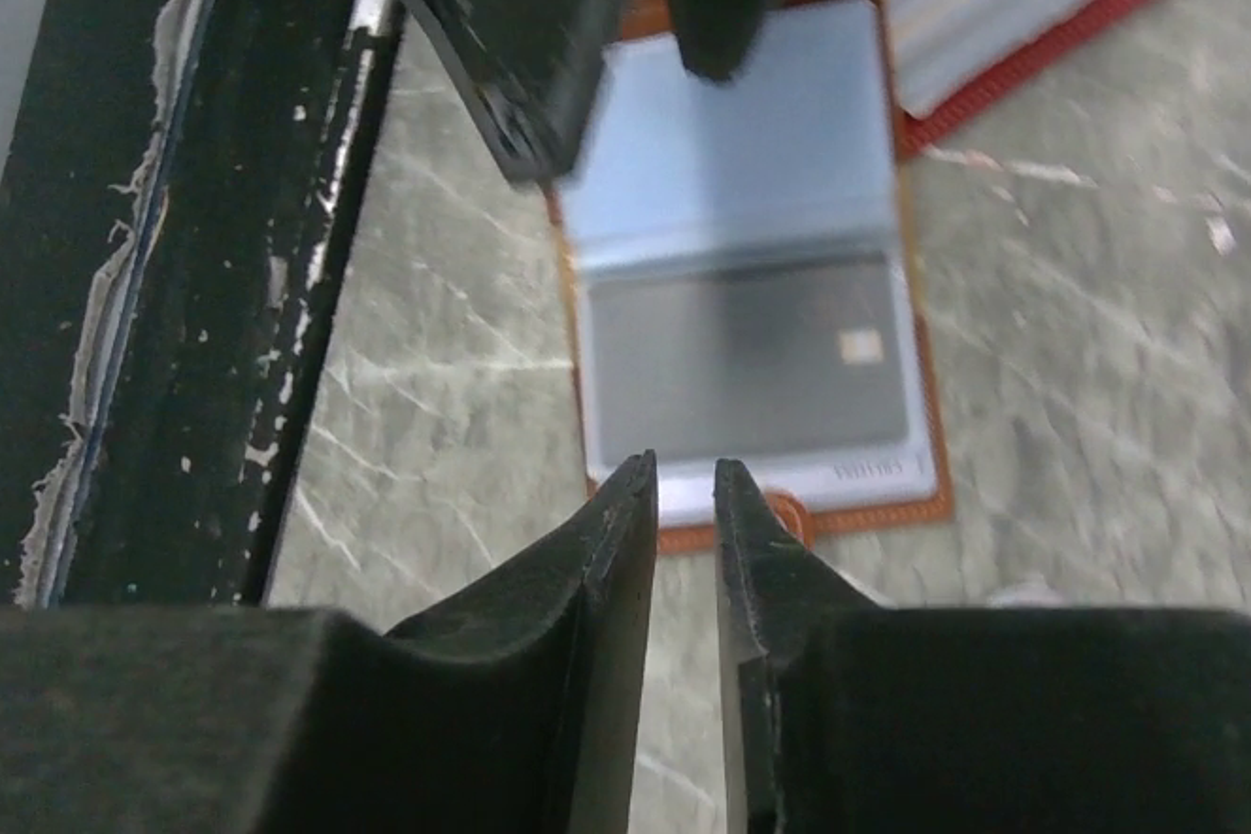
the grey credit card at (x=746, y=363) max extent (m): 0.089
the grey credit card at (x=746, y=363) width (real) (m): 0.052
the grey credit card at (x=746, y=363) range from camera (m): 0.229
